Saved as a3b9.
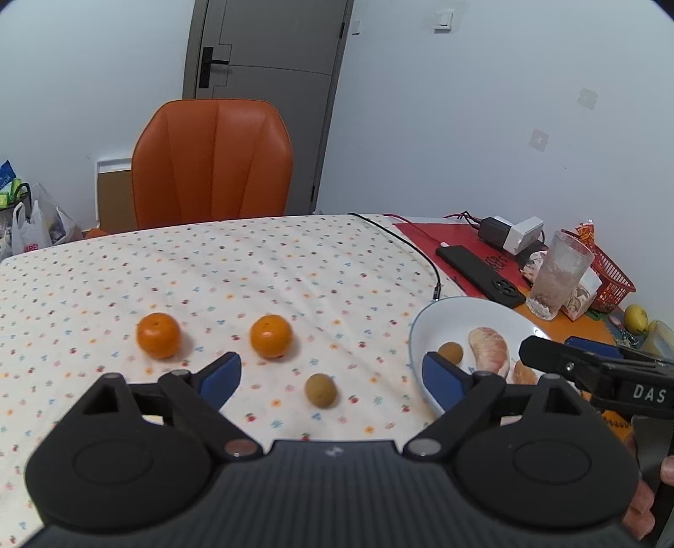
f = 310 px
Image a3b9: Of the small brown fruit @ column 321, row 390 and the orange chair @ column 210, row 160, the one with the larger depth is the orange chair.
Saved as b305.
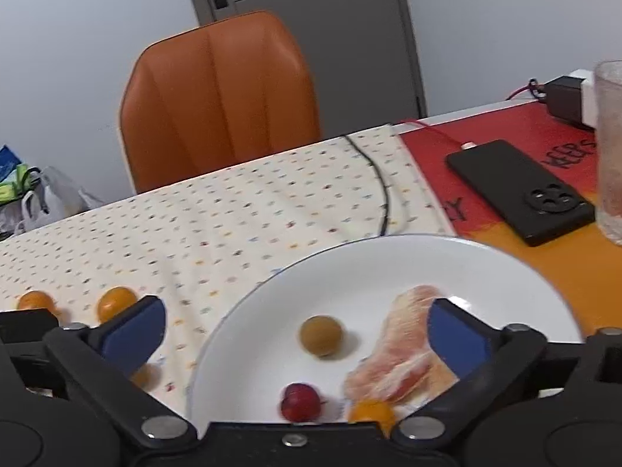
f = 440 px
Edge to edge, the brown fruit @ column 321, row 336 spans 1.1 inches.
